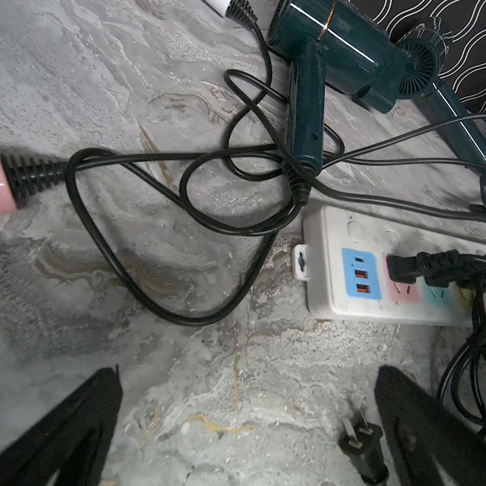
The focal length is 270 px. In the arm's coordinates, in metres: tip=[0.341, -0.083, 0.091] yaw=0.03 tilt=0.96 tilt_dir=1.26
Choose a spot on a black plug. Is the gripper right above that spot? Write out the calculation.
Black plug: pixel (359, 442)
Going straight down, the gripper lands at: (192, 372)
Error right in the picture ≈ 0.112 m
Error up in the picture ≈ -0.040 m
Picture right, in the arm's axes = (cos(yaw), sin(yaw)) = (cos(0.03), sin(0.03)) = (1.000, 0.030)
Picture up, in the arm's axes = (-sin(yaw), cos(yaw)) = (-0.030, 1.000)
Move = error right · picture right + error up · picture up = 0.112 · (1.000, 0.030) + (-0.040) · (-0.030, 1.000) = (0.113, -0.037) m
Target = tip + move = (0.341, -0.083) + (0.113, -0.037) = (0.454, -0.120) m
Distance to move = √(0.113² + (-0.037)²) = 0.119 m
Lined up (within 0.02 m)? 0.119 ≥ 0.02, so no
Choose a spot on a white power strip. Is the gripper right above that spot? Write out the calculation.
White power strip: pixel (351, 240)
Going straight down, the gripper lands at: (192, 372)
Error right in the picture ≈ 0.110 m
Error up in the picture ≈ 0.086 m
Picture right, in the arm's axes = (cos(yaw), sin(yaw)) = (cos(0.03), sin(0.03)) = (1.000, 0.030)
Picture up, in the arm's axes = (-sin(yaw), cos(yaw)) = (-0.030, 1.000)
Move = error right · picture right + error up · picture up = 0.110 · (1.000, 0.030) + 0.086 · (-0.030, 1.000) = (0.107, 0.089) m
Target = tip + move = (0.341, -0.083) + (0.107, 0.089) = (0.448, 0.006) m
Distance to move = √(0.107² + 0.089²) = 0.139 m
Lined up (within 0.02 m)? 0.139 ≥ 0.02, so no
